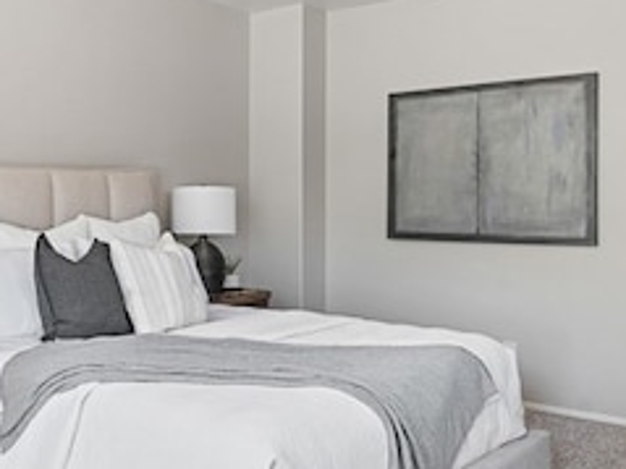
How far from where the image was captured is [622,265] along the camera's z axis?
16.8 feet

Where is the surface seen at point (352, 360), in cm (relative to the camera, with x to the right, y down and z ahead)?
(11, 41, 280)

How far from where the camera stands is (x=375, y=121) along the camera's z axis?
5809 mm

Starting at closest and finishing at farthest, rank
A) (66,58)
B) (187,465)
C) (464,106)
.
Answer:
(187,465) → (66,58) → (464,106)

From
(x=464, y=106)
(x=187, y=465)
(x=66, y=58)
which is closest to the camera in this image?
(x=187, y=465)

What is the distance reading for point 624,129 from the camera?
16.7 feet

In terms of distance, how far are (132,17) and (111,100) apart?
1.73 ft

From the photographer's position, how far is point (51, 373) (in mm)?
2429

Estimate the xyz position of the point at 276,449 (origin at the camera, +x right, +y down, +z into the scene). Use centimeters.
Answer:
(-10, 51, 199)

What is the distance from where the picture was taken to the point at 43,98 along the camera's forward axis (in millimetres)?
4230

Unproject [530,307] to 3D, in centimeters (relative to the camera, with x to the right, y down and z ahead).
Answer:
(124, 44, 540)

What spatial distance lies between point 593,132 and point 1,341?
3.57 meters

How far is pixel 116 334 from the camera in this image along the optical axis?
3.24 meters

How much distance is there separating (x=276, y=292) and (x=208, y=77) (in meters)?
1.50

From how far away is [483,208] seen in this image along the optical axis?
18.0 feet

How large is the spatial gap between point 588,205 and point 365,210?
1.37 metres

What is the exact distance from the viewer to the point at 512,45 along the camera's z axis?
17.6 feet

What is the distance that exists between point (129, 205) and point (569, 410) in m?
2.84

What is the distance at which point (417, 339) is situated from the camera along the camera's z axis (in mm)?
3327

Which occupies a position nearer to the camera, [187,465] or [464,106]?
[187,465]

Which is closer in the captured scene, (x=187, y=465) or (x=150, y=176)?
(x=187, y=465)

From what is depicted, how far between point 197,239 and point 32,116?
4.26 ft
